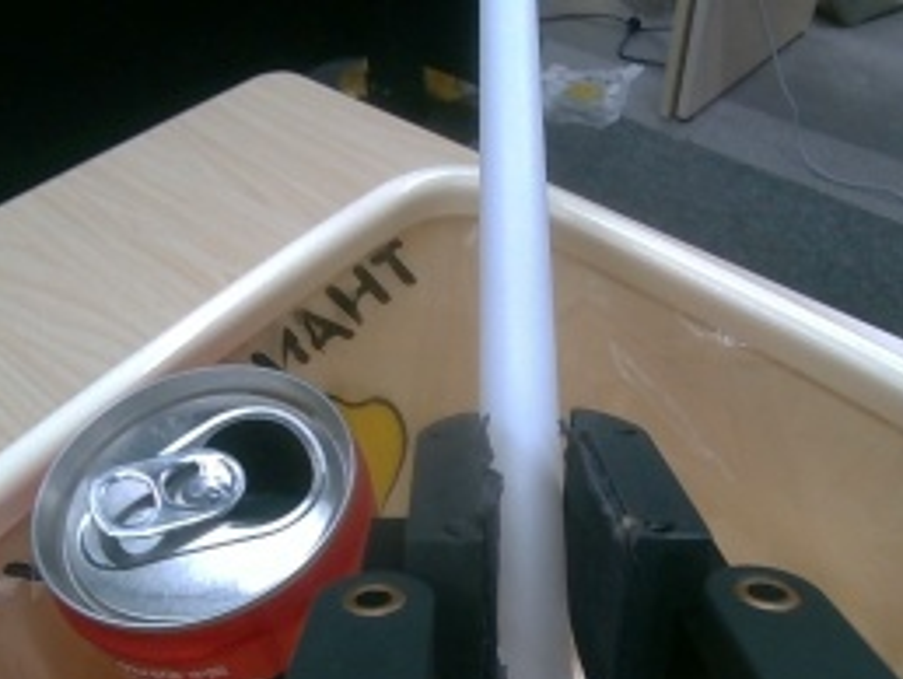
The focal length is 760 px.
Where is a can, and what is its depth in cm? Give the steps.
Pixel: (204, 495)
Endpoints: (92, 640), (330, 403)
Size in the image = sqrt((330 - 92)^2 + (640 - 403)^2) = 336 px
Physical size: about 5.4 cm
Depth = focal length * physical size / size in the image = 760 * 5.4 / 336 = 12.2 cm
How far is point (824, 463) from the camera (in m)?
0.16
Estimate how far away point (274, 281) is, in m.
0.17
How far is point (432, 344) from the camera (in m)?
0.22
